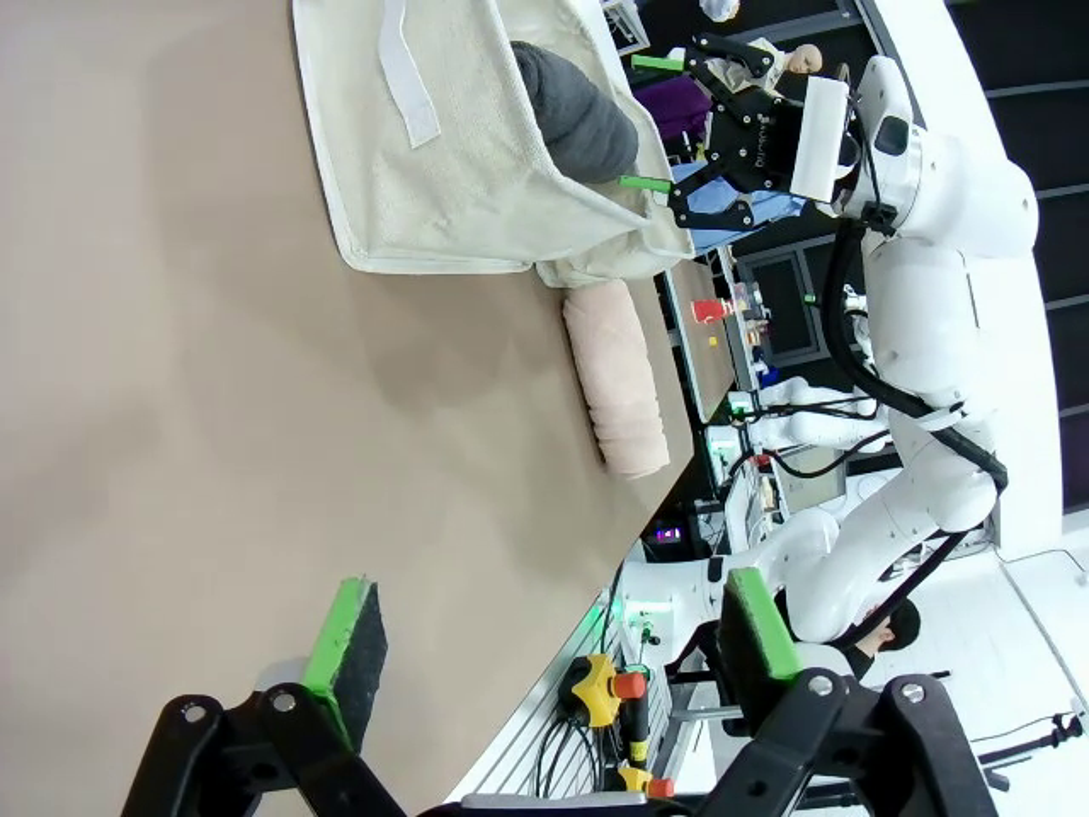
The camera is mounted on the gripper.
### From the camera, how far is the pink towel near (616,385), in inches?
25.3 inches.

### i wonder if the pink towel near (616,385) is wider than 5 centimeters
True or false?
True.

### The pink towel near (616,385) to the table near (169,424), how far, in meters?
0.481 meters.

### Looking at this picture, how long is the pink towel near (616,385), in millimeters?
209 millimeters.

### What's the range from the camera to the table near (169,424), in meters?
0.224 meters.

